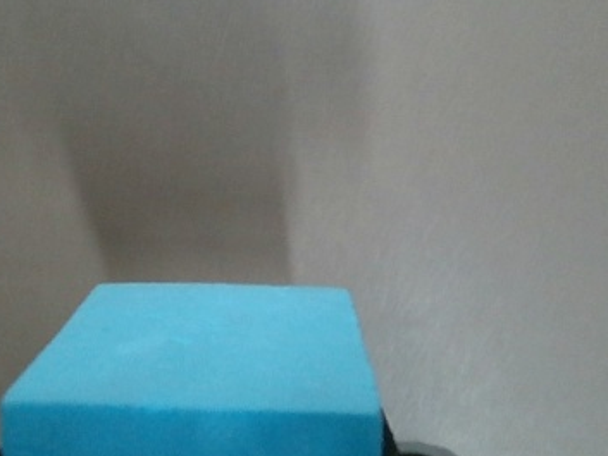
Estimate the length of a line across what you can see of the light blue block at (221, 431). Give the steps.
Actual size: about 6.1 cm
Edges: (2, 431), (381, 431)
Apparent size = 381 - 2 = 379 px
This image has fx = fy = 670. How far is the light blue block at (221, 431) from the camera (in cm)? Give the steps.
Distance from the camera = focal length * actual size / apparent size = 670 * 6.1 / 379 = 10.8 cm
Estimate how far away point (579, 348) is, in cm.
23.0
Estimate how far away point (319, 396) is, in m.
0.110
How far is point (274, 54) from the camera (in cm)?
21.9
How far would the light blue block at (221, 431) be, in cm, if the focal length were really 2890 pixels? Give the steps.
Distance from the camera = focal length * actual size / apparent size = 2890 * 6.1 / 379 = 46.5 cm
